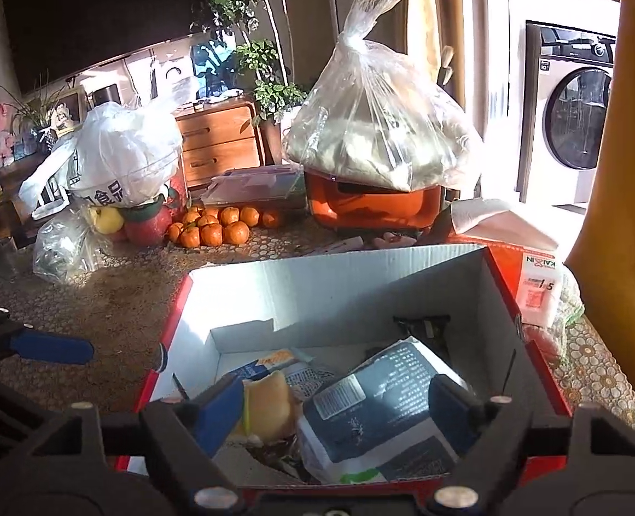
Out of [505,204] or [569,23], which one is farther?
[569,23]

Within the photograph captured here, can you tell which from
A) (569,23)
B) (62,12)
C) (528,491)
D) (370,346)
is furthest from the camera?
(62,12)

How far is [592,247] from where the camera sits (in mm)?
502

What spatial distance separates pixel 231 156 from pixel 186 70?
1.894 ft

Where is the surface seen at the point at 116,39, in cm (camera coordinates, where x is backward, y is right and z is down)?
(-158.2, -97.2, -106.4)

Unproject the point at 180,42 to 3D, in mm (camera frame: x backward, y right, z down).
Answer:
(-1761, -691, -1084)

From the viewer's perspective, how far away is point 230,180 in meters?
0.69

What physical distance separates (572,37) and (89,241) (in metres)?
1.76

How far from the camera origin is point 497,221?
393 millimetres

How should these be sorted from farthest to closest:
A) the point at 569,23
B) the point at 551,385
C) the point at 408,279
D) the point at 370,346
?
the point at 569,23 > the point at 370,346 > the point at 408,279 > the point at 551,385

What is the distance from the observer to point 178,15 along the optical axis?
156.1 centimetres

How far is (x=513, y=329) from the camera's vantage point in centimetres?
27.5

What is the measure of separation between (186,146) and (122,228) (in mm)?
1185

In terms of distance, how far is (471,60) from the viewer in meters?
1.31

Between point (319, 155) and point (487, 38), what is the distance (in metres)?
1.19

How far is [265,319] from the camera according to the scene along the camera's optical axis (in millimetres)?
395

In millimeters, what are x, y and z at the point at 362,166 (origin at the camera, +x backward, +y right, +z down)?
(-470, 52, -107)

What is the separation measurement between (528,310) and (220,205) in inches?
19.53

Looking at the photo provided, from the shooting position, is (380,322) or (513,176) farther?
(513,176)

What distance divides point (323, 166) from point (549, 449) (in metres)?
0.45

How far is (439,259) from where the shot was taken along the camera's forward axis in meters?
0.35

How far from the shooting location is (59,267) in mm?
601
